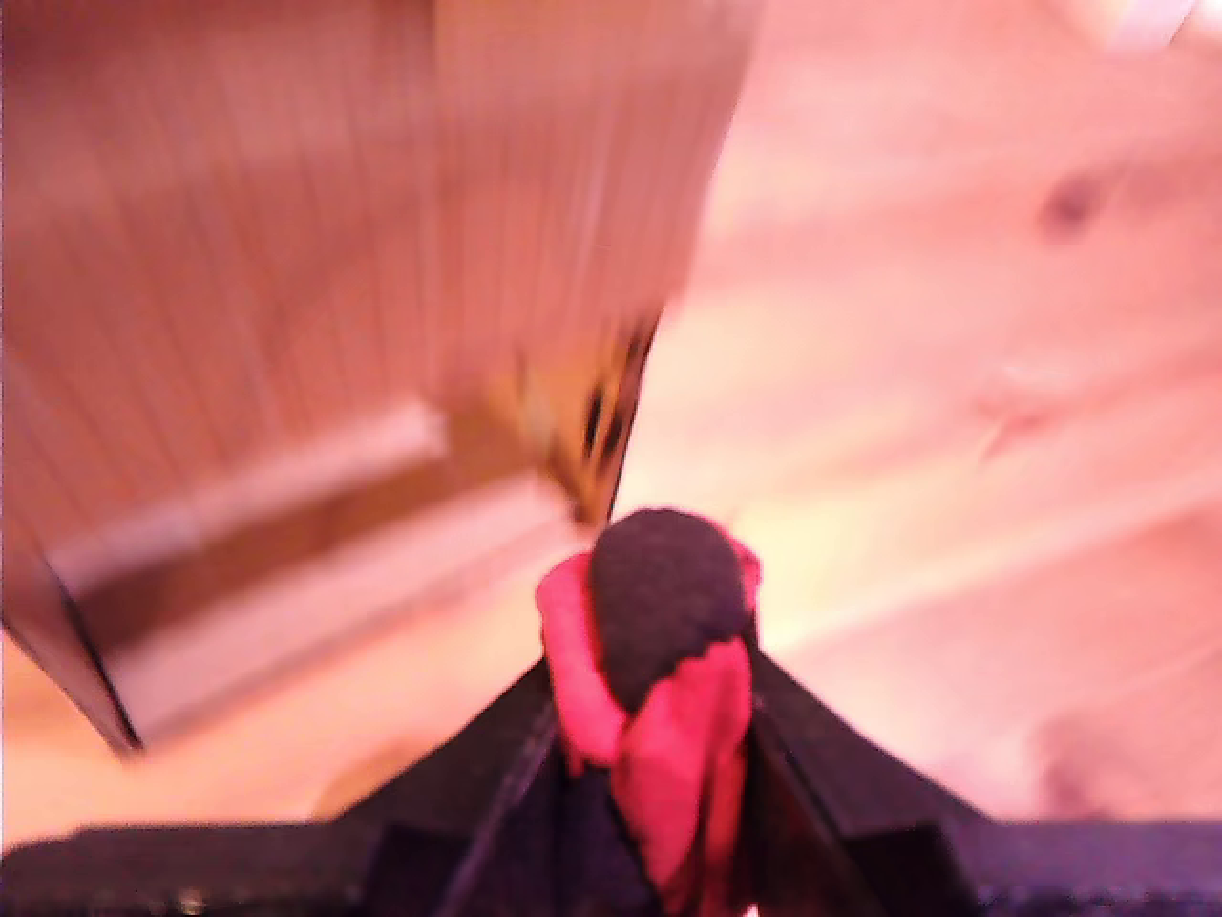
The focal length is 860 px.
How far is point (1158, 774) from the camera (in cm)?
26.0
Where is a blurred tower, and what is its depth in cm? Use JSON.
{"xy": [342, 384], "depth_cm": 15.1}
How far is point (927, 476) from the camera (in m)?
0.31
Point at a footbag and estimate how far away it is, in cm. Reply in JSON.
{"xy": [659, 669], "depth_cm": 9.6}
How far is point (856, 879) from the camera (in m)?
0.07
